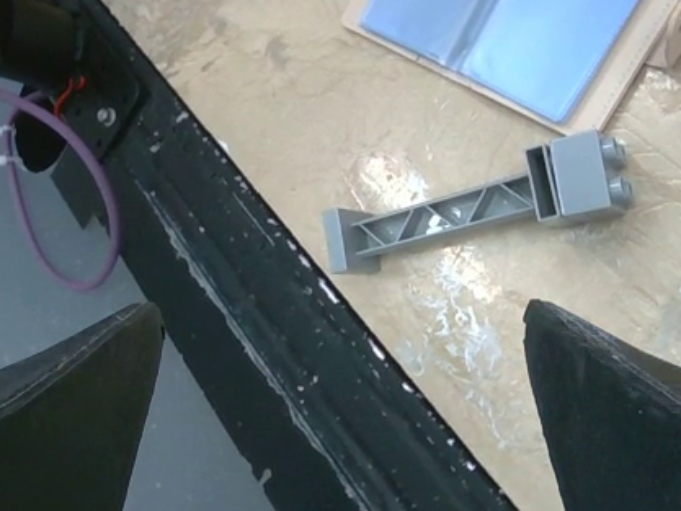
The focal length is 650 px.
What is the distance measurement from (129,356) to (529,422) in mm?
211

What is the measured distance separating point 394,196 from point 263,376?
5.00 inches

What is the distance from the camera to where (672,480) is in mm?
83

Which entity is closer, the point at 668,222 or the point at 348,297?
the point at 668,222

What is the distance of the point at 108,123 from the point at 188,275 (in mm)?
137

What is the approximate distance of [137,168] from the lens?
449 millimetres

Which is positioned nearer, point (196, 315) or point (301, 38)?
point (301, 38)

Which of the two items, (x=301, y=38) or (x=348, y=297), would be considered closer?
(x=348, y=297)

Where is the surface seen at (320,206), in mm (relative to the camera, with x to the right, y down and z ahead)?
(-11, -28, 361)

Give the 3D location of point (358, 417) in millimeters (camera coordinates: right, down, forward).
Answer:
(9, 84, 336)

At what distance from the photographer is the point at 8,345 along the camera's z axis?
0.528 m

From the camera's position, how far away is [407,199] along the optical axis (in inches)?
12.95

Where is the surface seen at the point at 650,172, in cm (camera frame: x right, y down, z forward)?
(12.8, -3.4, 26.3)

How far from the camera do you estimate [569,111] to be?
10.72 inches

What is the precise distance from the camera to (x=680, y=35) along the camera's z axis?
23.6cm

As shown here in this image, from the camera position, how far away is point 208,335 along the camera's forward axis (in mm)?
396

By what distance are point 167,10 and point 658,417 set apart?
1.446 feet

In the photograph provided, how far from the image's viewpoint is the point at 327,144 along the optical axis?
1.181ft

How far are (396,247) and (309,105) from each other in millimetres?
111

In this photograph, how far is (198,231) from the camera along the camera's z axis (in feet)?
1.353

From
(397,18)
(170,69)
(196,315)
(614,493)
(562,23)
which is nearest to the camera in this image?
(614,493)

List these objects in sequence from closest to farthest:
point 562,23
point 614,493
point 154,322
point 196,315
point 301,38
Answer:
point 614,493 < point 154,322 < point 562,23 < point 301,38 < point 196,315

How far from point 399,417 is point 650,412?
24.3 centimetres
